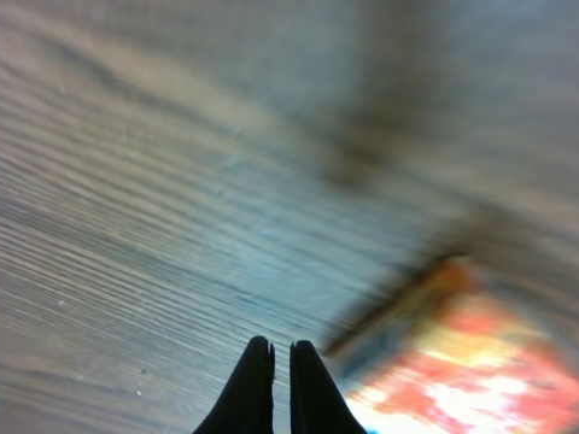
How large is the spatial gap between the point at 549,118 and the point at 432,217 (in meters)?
0.039

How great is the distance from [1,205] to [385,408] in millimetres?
163

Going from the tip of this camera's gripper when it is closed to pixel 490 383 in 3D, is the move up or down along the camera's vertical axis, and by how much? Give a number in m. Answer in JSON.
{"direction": "down", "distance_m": 0.019}

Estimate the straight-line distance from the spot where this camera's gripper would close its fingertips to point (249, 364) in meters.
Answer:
0.020

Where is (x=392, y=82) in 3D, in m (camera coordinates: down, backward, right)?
(-0.035, -0.102, 0.027)

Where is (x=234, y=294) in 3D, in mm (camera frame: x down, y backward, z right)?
(30, -149, -21)

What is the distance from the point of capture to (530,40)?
9.1cm

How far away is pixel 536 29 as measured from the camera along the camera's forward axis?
3.53 inches

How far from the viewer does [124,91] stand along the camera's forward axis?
11.9 centimetres

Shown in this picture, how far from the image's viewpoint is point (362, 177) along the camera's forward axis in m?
0.116

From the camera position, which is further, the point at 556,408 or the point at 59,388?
the point at 59,388

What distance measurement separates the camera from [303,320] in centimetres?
14.8

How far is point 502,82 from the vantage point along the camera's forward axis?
0.316ft

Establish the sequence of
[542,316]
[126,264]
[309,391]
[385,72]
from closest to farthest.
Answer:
[309,391]
[385,72]
[542,316]
[126,264]

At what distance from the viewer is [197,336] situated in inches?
6.49

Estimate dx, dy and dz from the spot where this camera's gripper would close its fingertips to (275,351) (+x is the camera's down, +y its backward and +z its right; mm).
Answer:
(20, -64, -6)

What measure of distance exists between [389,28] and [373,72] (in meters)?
0.011

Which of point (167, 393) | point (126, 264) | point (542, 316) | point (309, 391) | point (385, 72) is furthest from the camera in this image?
point (167, 393)

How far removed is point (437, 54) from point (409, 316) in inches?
3.17

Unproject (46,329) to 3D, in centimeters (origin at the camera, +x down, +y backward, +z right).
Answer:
(5.4, -18.5, -11.6)

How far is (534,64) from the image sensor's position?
0.093 metres

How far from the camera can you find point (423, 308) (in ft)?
0.414

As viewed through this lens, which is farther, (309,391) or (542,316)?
(542,316)

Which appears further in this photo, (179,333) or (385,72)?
(179,333)

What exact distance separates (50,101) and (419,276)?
133mm

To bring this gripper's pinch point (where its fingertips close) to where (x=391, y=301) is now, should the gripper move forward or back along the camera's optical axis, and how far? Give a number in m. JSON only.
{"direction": "forward", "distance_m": 0.040}

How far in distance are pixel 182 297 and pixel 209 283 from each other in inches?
0.59
